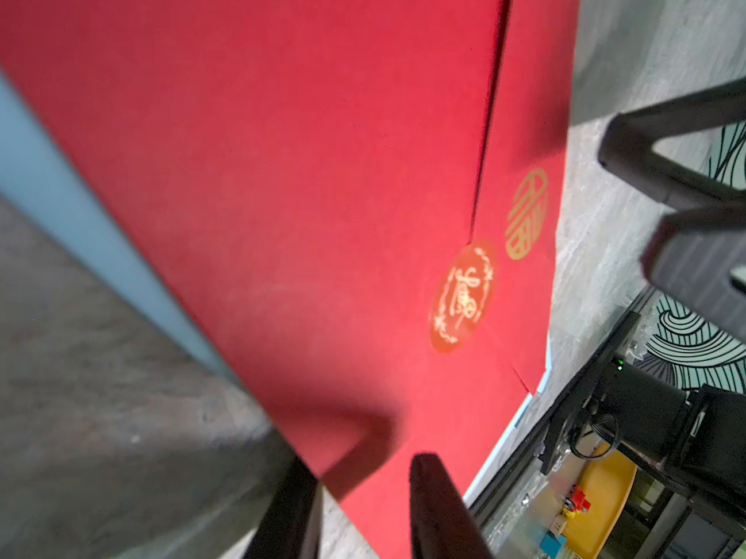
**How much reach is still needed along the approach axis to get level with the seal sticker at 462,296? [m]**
0.038 meters forward.

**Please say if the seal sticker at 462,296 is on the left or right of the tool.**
I'm going with right.

